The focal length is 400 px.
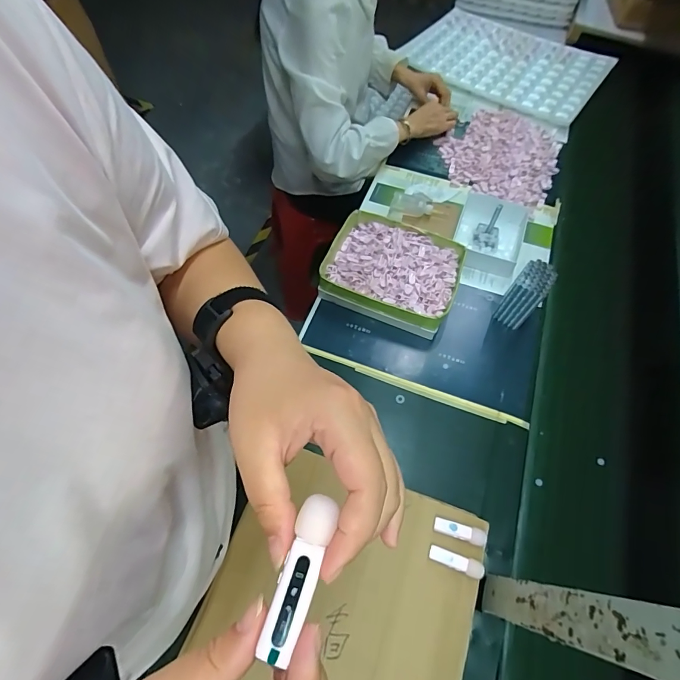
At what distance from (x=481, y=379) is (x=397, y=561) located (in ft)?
1.035

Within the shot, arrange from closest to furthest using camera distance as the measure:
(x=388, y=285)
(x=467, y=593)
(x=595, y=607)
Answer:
(x=595, y=607)
(x=467, y=593)
(x=388, y=285)

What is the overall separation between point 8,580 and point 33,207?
0.159 metres

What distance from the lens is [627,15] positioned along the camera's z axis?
0.953 m

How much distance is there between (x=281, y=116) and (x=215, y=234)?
751 mm

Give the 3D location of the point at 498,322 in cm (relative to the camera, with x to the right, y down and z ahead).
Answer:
(28.9, -3.4, 71.4)

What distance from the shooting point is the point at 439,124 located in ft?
2.881

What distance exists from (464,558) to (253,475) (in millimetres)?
401

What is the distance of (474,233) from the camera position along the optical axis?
0.782 meters

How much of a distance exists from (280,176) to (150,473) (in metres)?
1.000

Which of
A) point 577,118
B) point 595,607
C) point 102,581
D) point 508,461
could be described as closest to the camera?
point 102,581

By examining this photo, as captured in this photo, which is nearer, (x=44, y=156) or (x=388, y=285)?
(x=44, y=156)

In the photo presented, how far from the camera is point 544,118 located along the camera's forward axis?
3.079ft

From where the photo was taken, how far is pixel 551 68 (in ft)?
3.371

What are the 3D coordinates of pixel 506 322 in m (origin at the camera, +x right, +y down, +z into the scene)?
(0.300, -0.032, 0.707)

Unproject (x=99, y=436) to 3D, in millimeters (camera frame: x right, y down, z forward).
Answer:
(-121, 48, 206)

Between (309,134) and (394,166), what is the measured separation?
0.220 m

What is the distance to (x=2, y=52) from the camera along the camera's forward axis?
0.528ft

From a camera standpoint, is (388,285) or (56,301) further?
(388,285)

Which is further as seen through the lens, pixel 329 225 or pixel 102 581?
pixel 329 225

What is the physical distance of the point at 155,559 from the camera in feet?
0.840

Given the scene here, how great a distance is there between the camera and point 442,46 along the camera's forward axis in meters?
1.098

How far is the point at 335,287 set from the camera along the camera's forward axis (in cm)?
70.1
